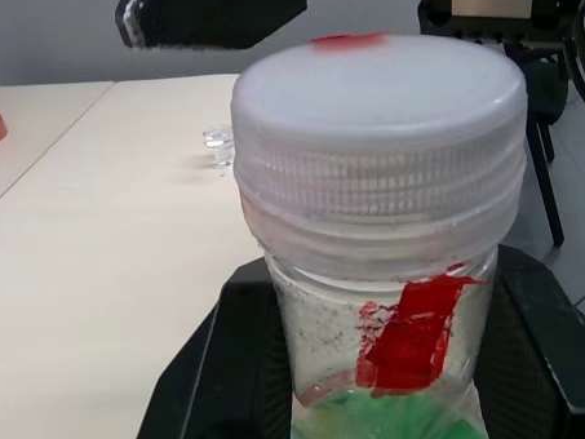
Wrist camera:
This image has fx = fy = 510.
(1) What distance is the surface at (145, 31) from the camera at (m)? Just the number.
Solution: 0.071
(2) Please compare the surface at (103, 96) and the surface at (326, 418) and say which is nearer to the camera.
Solution: surface at (326, 418)
(3) Looking at this photo, what's the depth of the surface at (302, 63) (m)? Just the number.
Solution: 0.066
(4) Is the surface at (255, 138) less than 0.08 m away from where the picture was taken? Answer yes or no.
Solution: yes
(5) i need the depth for the surface at (235, 350)
(in m) Just the number.
Solution: 0.064
(6) How much is the distance from the surface at (255, 138) to the surface at (326, 418) (m)? Just the number.
Solution: 0.046
